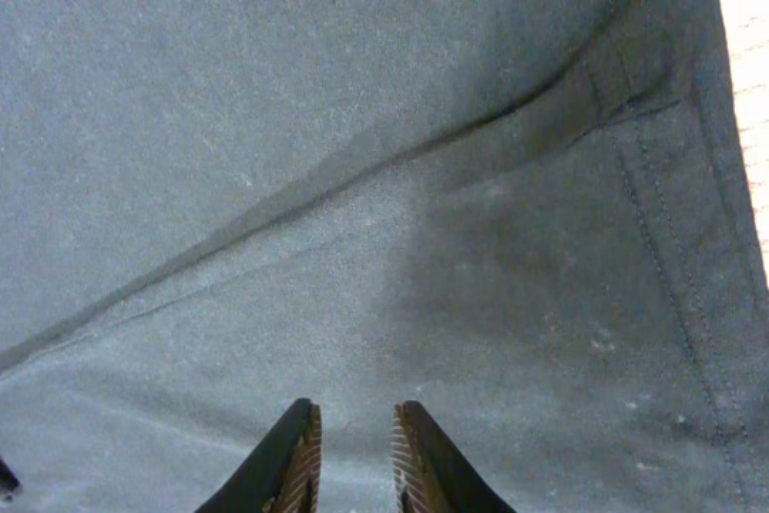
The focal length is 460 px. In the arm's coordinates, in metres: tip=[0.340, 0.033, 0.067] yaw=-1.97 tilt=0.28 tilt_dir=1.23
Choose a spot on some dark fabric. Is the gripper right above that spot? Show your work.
Dark fabric: pixel (499, 270)
Where the gripper would land: (416, 267)
Gap right in the image ≈ 0.027 m
Gap up in the image ≈ 0.003 m
Image right, in the arm's axes = (cos(yaw), sin(yaw)) = (cos(-1.97), sin(-1.97)) = (-0.389, -0.921)
Image up, in the arm's axes = (-sin(yaw), cos(yaw)) = (0.921, -0.389)
Move = gap right × image right + gap up × image up = 0.027 × (-0.389, -0.921) + 0.003 × (0.921, -0.389) = (-0.008, -0.026) m
Goal = tip + move = (0.340, 0.033) + (-0.008, -0.026) = (0.332, 0.007) m
Length of the move = √((-0.008)² + (-0.026)²) = 0.027 m
Lined up (within 0.02 m)? 0.027 ≥ 0.02, so no
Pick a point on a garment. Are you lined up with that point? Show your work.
Garment: pixel (366, 205)
Where the gripper would land: (416, 267)
Gap right in the image ≈ -0.018 m
Gap up in the image ≈ 0.020 m
Image right, in the arm's axes = (cos(yaw), sin(yaw)) = (cos(-1.97), sin(-1.97)) = (-0.389, -0.921)
Image up, in the arm's axes = (-sin(yaw), cos(yaw)) = (0.921, -0.389)
Move = gap right × image right + gap up × image up = -0.018 × (-0.389, -0.921) + 0.020 × (0.921, -0.389) = (0.025, 0.009) m
Goal = tip + move = (0.340, 0.033) + (0.025, 0.009) = (0.365, 0.042) m
Length of the move = √(0.025² + 0.009²) = 0.027 m
Lined up (within 0.02 m)? 0.027 ≥ 0.02, so no
